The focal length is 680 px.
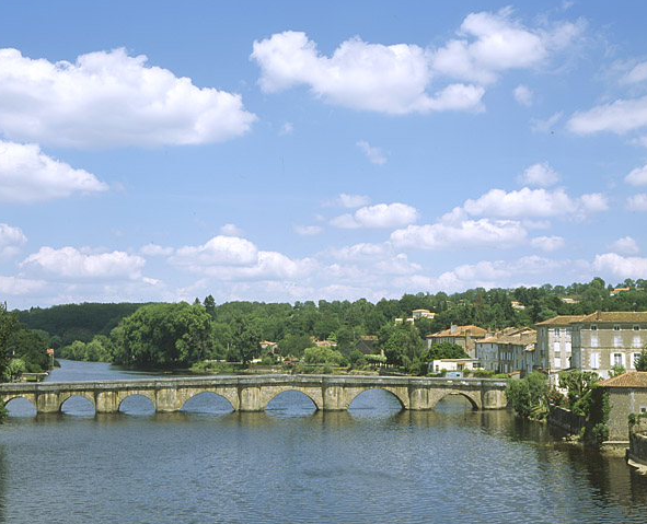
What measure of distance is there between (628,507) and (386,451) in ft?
80.0

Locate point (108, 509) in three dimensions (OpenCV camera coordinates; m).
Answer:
(-13.89, 16.02, 43.86)

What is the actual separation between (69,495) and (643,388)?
4787 centimetres

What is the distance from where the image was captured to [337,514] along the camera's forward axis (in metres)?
42.8

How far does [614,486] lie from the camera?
159 ft

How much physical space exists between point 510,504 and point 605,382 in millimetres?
21968

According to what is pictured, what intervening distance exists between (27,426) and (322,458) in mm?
38112

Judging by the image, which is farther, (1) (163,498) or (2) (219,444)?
(2) (219,444)

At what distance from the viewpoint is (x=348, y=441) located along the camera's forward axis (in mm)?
68910

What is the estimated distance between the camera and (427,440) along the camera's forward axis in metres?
69.4

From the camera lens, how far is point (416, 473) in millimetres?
54574

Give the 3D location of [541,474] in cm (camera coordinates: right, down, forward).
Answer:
(1713, 1671, 5372)

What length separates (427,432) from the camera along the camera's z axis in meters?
74.4

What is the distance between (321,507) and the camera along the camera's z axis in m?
44.6

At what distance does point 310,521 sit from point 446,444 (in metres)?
28.3

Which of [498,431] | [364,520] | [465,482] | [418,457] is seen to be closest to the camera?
[364,520]

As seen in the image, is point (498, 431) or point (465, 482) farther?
point (498, 431)

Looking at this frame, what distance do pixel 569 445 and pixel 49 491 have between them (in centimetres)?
4616

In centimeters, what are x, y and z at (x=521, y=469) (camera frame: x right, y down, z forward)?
(1608, 1689, 5543)

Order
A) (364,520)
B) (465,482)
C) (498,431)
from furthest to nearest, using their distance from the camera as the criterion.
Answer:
1. (498,431)
2. (465,482)
3. (364,520)

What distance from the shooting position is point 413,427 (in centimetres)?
7862

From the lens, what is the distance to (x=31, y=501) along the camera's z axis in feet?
148

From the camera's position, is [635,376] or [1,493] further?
[635,376]
